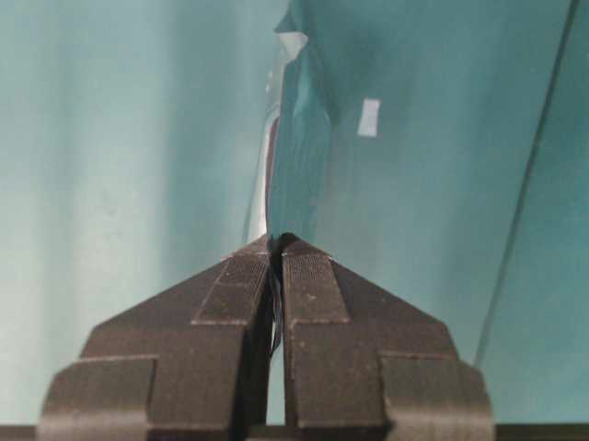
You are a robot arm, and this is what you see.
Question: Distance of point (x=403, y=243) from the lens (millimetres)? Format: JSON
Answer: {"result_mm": 331}

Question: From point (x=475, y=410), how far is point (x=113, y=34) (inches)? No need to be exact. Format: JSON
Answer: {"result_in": 10}

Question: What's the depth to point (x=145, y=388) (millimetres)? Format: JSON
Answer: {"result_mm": 78}

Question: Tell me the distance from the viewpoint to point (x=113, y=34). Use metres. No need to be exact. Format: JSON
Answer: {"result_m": 0.28}

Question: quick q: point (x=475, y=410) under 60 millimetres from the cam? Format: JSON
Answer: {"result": false}

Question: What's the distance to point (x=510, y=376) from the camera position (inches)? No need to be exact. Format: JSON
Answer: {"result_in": 15}

